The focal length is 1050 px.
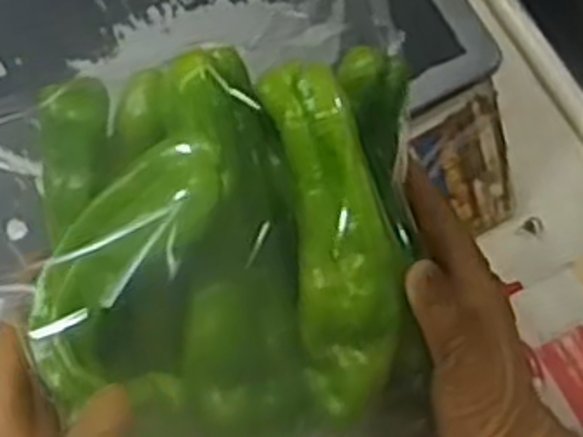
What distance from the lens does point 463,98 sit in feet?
2.019

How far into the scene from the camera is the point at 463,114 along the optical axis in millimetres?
622

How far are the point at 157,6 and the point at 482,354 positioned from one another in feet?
0.888

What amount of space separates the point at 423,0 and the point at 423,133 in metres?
0.074

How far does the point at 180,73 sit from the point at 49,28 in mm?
192

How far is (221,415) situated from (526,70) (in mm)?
377

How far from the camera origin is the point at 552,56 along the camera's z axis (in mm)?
697

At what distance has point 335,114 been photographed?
0.409m

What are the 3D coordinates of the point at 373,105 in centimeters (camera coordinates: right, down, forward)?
(3.4, -4.7, 44.9)

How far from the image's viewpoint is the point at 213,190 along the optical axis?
0.384 metres

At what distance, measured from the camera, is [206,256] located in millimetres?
416

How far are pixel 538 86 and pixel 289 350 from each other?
346mm

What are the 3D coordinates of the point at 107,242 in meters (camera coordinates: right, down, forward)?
(-0.070, 0.009, 0.390)

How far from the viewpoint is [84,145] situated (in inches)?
16.13

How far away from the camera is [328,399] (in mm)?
435

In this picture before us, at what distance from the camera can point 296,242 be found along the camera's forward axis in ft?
1.403

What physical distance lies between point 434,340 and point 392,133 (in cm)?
9.1

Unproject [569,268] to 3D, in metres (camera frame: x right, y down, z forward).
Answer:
(0.173, 0.032, 0.673)
